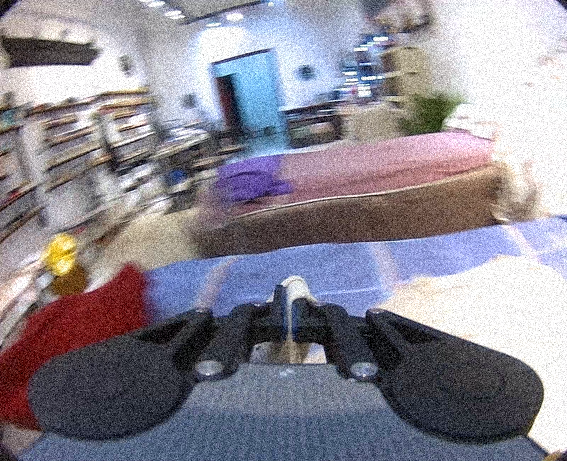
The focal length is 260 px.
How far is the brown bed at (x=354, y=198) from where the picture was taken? The distance from the camera to the brown bed at (x=354, y=198) is 83 cm.
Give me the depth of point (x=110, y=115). Point (x=110, y=115) is at a depth of 303 cm.
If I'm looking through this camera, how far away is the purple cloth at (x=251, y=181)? The image puts the purple cloth at (x=251, y=181) at a depth of 91 cm.
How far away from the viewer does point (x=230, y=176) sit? As far as I can tell, point (x=230, y=176) is 94 cm from the camera.
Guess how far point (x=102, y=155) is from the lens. The z-distance from the camera to point (x=102, y=155) is 284 cm.
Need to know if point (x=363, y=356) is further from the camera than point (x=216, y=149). No
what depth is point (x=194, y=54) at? The camera's distance to point (x=194, y=54) comes out to 399 cm.
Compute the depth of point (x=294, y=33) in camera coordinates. Point (x=294, y=33) sits 386 cm from the camera.
